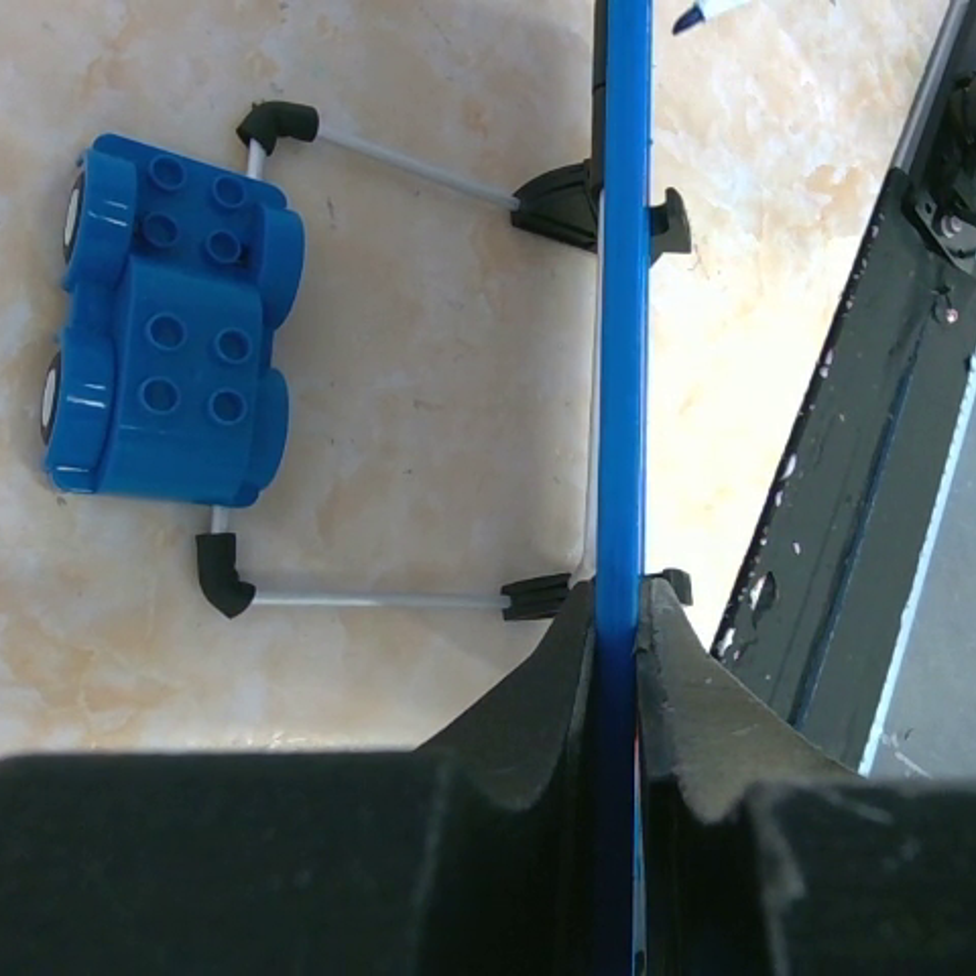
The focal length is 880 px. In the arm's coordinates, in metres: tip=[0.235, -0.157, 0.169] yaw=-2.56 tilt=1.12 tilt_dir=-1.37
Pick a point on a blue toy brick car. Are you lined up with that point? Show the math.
Blue toy brick car: pixel (184, 242)
Going straight down, the gripper lands at: (311, 597)
Error right in the image ≈ -0.048 m
Error up in the image ≈ 0.095 m
Image right, in the arm's axes = (cos(yaw), sin(yaw)) = (cos(-2.56), sin(-2.56)) = (-0.836, -0.549)
Image up, in the arm's axes = (-sin(yaw), cos(yaw)) = (0.549, -0.836)
Move = error right × image right + error up × image up = -0.048 × (-0.836, -0.549) + 0.095 × (0.549, -0.836) = (0.092, -0.053) m
New position = tip + move = (0.235, -0.157) + (0.092, -0.053) = (0.327, -0.210) m
Distance to move = √(0.092² + (-0.053)²) = 0.106 m
Lined up (within 0.02 m)? 0.106 ≥ 0.02, so no
